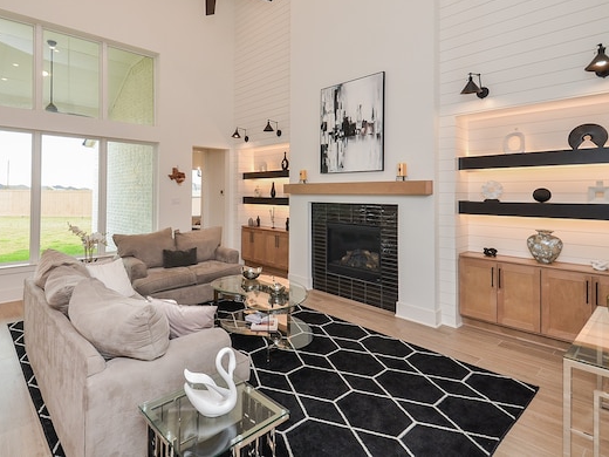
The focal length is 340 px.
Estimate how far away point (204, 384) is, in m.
1.549
